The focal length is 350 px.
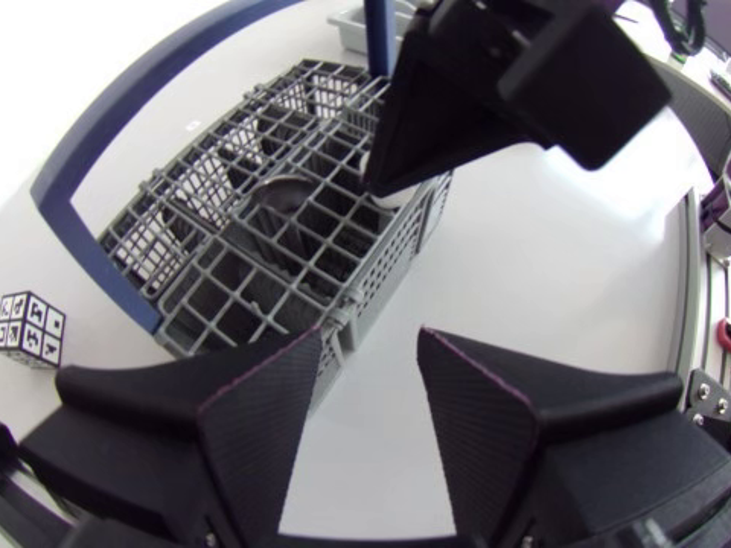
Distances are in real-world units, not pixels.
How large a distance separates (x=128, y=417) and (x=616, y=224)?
421mm

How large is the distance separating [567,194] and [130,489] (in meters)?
0.406

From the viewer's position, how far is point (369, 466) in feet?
0.713

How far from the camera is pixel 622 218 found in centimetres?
31.4

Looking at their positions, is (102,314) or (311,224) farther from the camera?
(102,314)

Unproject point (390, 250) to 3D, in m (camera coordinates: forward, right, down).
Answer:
(0.190, 0.014, -0.013)

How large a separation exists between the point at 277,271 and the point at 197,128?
33.8cm

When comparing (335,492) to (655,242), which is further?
(655,242)

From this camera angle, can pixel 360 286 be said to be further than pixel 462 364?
Yes

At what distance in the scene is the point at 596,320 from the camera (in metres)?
0.262

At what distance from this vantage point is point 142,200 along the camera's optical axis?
0.569 feet

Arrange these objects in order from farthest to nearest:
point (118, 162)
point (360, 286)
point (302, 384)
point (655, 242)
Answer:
point (118, 162) > point (655, 242) > point (360, 286) > point (302, 384)

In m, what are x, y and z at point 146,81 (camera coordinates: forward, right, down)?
(0.076, -0.066, -0.056)

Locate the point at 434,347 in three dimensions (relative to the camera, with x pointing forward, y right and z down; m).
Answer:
(0.092, 0.019, 0.020)

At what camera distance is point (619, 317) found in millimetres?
262

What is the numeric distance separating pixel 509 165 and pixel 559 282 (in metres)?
0.145

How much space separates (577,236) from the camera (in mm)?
302

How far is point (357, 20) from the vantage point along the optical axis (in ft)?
1.473

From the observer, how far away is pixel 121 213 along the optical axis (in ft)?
0.542

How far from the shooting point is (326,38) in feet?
1.602

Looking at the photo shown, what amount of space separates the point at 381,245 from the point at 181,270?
0.327 feet

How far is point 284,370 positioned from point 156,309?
0.322ft

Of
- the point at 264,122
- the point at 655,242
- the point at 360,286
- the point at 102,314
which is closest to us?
the point at 360,286
